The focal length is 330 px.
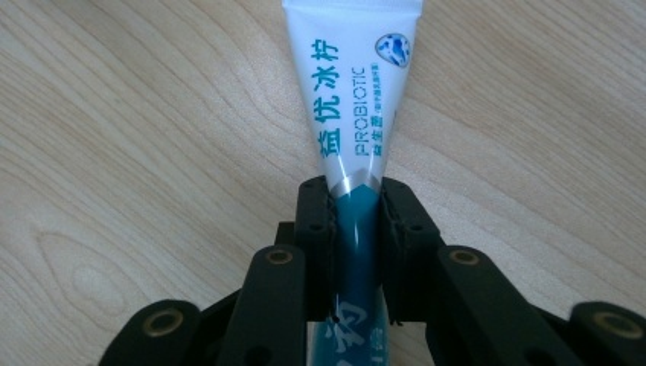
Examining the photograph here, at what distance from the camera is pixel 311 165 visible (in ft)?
0.40

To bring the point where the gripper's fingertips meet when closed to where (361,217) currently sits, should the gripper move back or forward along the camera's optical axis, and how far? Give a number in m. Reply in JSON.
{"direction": "back", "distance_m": 0.022}

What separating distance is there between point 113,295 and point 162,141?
61 millimetres

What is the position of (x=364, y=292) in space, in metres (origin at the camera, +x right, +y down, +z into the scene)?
(0.012, 0.029, 0.089)

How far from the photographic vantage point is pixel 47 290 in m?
0.12

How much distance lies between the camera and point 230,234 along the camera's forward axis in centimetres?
12.2

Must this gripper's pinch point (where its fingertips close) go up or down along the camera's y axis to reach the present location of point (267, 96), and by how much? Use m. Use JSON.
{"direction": "up", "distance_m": 0.041}

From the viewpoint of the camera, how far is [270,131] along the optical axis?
0.12 metres

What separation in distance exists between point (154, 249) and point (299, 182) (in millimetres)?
60

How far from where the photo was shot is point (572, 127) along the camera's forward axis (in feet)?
0.39

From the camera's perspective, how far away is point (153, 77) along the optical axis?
128mm

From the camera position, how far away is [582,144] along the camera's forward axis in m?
0.12

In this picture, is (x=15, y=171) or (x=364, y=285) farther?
(x=15, y=171)

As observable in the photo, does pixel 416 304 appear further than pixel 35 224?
No

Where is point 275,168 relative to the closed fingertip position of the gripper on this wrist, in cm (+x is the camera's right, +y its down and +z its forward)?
(-2.6, -1.4, 1.1)

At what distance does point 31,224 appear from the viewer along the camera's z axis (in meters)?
0.13

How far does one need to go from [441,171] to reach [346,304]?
2.38 inches

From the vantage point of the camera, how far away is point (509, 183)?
0.12 m

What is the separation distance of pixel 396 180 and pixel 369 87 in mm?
36

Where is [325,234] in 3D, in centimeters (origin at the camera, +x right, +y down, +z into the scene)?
(0.1, 1.2, 7.6)

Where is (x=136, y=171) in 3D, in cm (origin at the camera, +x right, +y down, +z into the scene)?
(-7.1, -0.5, 12.6)

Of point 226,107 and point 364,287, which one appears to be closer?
point 364,287

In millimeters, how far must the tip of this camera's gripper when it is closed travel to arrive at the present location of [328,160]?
26

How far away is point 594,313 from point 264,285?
0.06 meters

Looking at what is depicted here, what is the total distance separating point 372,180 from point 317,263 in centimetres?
2.8
